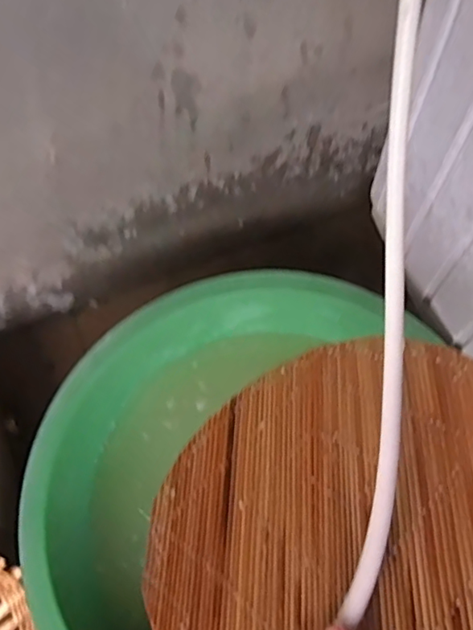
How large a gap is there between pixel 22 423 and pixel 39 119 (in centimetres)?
61.3

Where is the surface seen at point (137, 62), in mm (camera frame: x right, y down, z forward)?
(-110, -291, 686)

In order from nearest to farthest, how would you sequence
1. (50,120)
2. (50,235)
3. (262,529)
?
(262,529)
(50,120)
(50,235)

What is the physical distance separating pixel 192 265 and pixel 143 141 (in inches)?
14.38

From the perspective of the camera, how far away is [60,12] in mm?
603

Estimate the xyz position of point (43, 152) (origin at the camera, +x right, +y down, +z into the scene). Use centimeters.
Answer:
(-24.6, -20.7, 76.7)

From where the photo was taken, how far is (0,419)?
101.5cm

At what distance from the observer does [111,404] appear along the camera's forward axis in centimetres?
95.9

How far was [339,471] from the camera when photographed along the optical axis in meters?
0.53

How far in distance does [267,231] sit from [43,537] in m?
0.69

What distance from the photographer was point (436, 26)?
686 mm

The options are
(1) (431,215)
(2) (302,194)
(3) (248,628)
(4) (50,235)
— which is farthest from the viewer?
(2) (302,194)

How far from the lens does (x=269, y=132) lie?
2.888 ft

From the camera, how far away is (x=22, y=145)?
29.31 inches

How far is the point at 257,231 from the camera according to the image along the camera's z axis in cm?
112.4

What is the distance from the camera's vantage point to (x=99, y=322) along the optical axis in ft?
3.85

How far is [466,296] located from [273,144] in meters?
0.39

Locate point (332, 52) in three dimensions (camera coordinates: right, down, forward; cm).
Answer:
(13.2, -34.6, 76.0)

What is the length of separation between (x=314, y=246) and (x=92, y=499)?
0.67 m

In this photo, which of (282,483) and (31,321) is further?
(31,321)

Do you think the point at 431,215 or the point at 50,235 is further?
the point at 50,235

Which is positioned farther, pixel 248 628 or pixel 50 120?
pixel 50 120

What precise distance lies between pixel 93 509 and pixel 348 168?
0.78 meters
